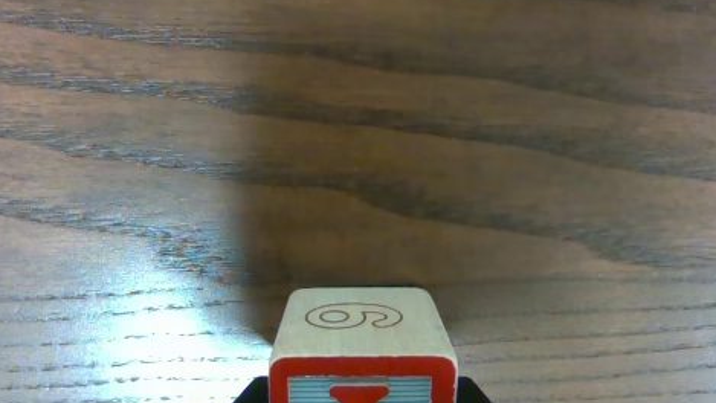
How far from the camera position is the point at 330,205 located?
10.2cm

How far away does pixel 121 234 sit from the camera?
0.100 metres

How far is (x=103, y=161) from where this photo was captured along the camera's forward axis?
96 mm

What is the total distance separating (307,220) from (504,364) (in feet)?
0.185

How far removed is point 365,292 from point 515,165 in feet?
0.133

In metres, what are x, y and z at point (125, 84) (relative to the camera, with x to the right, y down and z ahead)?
(-0.044, -0.022, 0.094)

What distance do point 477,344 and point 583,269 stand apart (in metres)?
0.029

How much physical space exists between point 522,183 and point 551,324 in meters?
0.034

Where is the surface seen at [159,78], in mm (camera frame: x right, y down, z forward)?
(-37, -23, 94)

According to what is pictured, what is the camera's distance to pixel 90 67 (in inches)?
3.66

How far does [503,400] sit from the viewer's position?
114mm

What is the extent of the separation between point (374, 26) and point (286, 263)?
50 millimetres

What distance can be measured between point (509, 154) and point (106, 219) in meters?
0.083

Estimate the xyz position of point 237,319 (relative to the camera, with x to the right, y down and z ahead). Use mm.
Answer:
(-26, 25, 105)

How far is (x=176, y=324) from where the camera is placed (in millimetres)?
104

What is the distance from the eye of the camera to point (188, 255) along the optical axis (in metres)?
0.101

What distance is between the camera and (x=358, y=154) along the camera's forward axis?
0.100m

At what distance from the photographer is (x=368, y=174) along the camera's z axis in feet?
0.332
